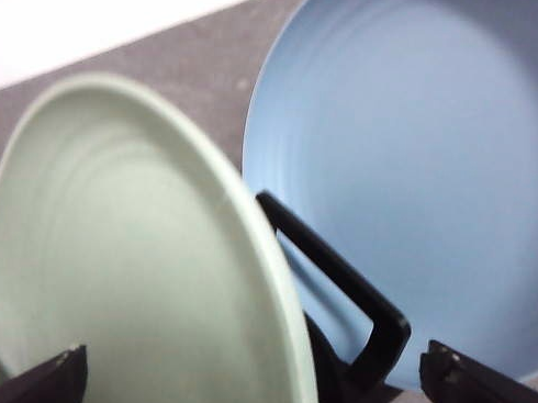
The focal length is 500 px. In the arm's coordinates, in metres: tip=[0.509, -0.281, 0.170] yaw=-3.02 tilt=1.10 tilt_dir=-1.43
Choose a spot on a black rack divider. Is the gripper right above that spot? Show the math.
Black rack divider: pixel (389, 333)
Spot straight below the gripper: (259, 391)
Gap right in the picture ~ 0.055 m
Gap up in the picture ~ 0.056 m
Picture right, in the arm's axes = (cos(yaw), sin(yaw)) = (cos(-3.02), sin(-3.02)) = (-0.993, -0.121)
Picture up, in the arm's axes = (-sin(yaw), cos(yaw)) = (0.121, -0.993)
Move = gap right * picture right + gap up * picture up = 0.055 * (-0.993, -0.121) + 0.056 * (0.121, -0.993) = (-0.048, -0.062) m
Target = tip + move = (0.509, -0.281) + (-0.048, -0.062) = (0.461, -0.343) m
Distance to move = sqrt((-0.048)**2 + (-0.062)**2) = 0.078 m
Lined up (within 0.02 m)? 0.078 >= 0.02, so no
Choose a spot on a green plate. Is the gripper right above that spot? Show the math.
Green plate: pixel (138, 324)
Spot straight below the gripper: (259, 391)
Gap right in the picture ~ -0.048 m
Gap up in the picture ~ 0.042 m
Picture right, in the arm's axes = (cos(yaw), sin(yaw)) = (cos(-3.02), sin(-3.02)) = (-0.993, -0.121)
Picture up, in the arm's axes = (-sin(yaw), cos(yaw)) = (0.121, -0.993)
Move = gap right * picture right + gap up * picture up = -0.048 * (-0.993, -0.121) + 0.042 * (0.121, -0.993) = (0.053, -0.036) m
Target = tip + move = (0.509, -0.281) + (0.053, -0.036) = (0.562, -0.317) m
Distance to move = sqrt(0.053**2 + (-0.036)**2) = 0.064 m
Lined up (within 0.02 m)? 0.064 >= 0.02, so no
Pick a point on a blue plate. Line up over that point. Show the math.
Blue plate: pixel (436, 180)
Spot straight below the gripper: (259, 391)
Gap right in the picture ~ 0.083 m
Gap up in the picture ~ 0.117 m
Picture right, in the arm's axes = (cos(yaw), sin(yaw)) = (cos(-3.02), sin(-3.02)) = (-0.993, -0.121)
Picture up, in the arm's axes = (-sin(yaw), cos(yaw)) = (0.121, -0.993)
Move = gap right * picture right + gap up * picture up = 0.083 * (-0.993, -0.121) + 0.117 * (0.121, -0.993) = (-0.068, -0.126) m
Target = tip + move = (0.509, -0.281) + (-0.068, -0.126) = (0.441, -0.407) m
Distance to move = sqrt((-0.068)**2 + (-0.126)**2) = 0.143 m
Lined up to begin with (within 0.02 m)? 0.143 >= 0.02, so no
